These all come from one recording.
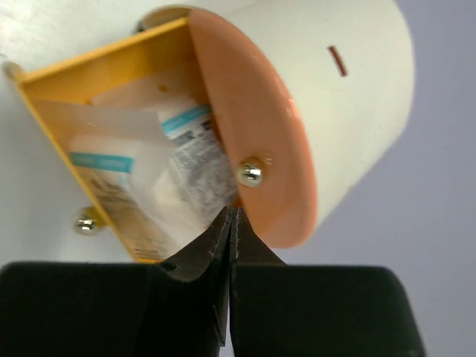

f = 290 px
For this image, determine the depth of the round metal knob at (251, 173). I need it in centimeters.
Around 21.5 centimetres.

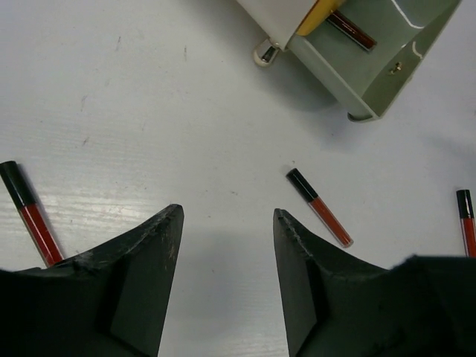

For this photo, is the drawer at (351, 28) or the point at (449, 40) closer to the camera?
the drawer at (351, 28)

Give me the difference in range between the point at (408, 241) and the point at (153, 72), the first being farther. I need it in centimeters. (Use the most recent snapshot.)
It's 6.9 centimetres farther away.

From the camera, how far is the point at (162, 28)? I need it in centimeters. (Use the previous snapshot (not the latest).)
Maybe 18.8 centimetres.

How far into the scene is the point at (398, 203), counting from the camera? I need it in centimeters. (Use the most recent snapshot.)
Its depth is about 35.7 centimetres.

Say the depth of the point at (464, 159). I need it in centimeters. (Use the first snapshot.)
About 36.4 centimetres.

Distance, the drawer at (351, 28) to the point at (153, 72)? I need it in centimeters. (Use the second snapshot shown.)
It comes to 23.6 centimetres.

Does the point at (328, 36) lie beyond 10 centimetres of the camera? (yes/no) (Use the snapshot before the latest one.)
Yes

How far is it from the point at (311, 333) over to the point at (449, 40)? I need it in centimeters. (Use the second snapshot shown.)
roughly 55.0 centimetres

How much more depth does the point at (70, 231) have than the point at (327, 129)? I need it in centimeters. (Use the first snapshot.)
About 15.4 centimetres.

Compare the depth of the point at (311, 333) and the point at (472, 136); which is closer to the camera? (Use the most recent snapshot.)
The point at (311, 333) is closest.

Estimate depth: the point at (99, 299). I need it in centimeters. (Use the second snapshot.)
6.2 centimetres.

